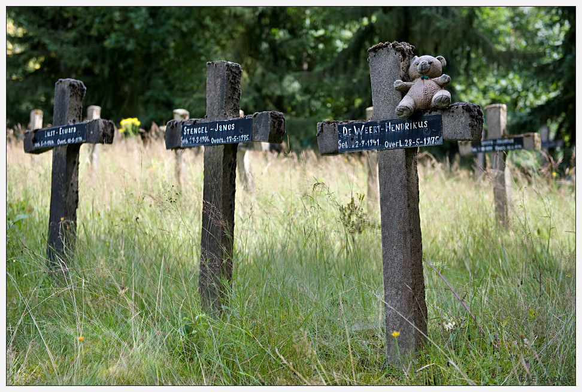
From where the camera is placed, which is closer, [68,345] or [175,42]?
[68,345]

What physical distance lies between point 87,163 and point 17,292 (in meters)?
3.89

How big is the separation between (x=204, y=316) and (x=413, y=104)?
160 centimetres

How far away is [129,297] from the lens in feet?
10.8

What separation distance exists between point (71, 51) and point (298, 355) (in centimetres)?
1289

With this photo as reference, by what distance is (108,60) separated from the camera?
1388 cm

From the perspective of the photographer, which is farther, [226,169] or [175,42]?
[175,42]

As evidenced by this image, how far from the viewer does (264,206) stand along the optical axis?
16.3ft

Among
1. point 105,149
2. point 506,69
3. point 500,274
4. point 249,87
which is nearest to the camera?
point 500,274

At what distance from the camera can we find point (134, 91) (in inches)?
588

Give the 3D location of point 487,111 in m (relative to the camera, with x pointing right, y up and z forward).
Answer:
(2.50, 1.08, 6.48)

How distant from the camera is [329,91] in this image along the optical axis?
13.9 metres

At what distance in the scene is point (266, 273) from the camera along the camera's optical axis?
3.05 meters

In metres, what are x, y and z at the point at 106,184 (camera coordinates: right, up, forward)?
(-2.08, 0.14, 5.73)

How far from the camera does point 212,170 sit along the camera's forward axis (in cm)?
342

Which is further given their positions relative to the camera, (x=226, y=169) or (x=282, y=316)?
(x=226, y=169)

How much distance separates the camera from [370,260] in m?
3.45

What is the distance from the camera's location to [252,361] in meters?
2.59

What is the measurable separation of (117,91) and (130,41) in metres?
2.73

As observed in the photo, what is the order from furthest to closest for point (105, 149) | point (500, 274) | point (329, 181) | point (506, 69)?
point (506, 69) → point (105, 149) → point (329, 181) → point (500, 274)

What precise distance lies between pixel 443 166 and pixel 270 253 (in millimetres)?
5726

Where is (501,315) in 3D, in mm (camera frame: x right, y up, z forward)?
(1247, -706, 3006)

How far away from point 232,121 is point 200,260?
94 centimetres
